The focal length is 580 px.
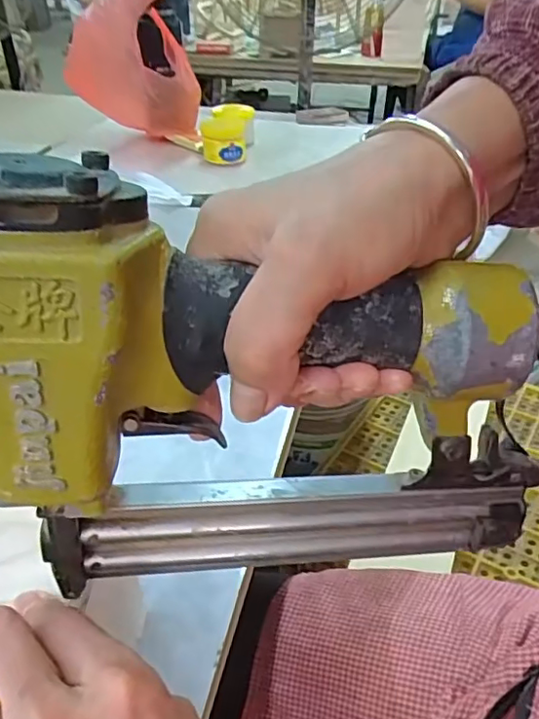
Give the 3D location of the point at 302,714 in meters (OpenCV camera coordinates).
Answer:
(0.026, 0.276, 0.433)

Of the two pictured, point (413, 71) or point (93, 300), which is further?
point (413, 71)

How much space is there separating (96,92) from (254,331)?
1.27m

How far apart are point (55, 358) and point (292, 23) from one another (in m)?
1.82

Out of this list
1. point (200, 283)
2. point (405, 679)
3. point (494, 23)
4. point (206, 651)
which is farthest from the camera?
point (405, 679)

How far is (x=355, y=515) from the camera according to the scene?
241 millimetres

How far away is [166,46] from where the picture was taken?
1055 mm

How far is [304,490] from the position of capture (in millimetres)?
239

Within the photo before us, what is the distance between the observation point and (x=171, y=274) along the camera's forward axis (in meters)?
0.18

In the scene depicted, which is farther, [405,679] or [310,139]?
[310,139]

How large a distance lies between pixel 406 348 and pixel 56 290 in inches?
4.36

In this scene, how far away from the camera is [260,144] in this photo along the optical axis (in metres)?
1.15

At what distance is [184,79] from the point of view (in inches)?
42.57

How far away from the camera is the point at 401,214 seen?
174 millimetres

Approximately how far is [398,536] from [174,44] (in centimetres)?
104.0

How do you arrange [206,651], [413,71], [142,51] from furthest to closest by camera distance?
[413,71], [142,51], [206,651]

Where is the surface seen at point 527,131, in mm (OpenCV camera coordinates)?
(88, -78, 198)

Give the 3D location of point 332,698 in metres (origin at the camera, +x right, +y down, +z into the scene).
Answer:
(0.049, 0.262, 0.431)

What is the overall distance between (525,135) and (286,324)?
0.11m

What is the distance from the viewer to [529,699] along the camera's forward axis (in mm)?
304

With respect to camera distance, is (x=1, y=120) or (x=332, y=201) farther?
(x=1, y=120)

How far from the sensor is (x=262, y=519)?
233 mm

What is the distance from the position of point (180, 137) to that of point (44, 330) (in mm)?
1054
